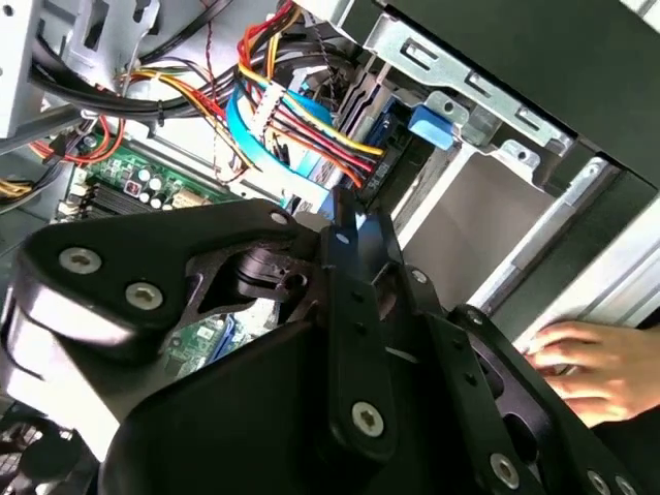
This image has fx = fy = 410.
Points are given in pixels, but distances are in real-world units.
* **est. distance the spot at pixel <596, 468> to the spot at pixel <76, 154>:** 32.5 centimetres
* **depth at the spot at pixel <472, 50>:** 12.7 centimetres
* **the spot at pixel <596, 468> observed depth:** 8.2 centimetres
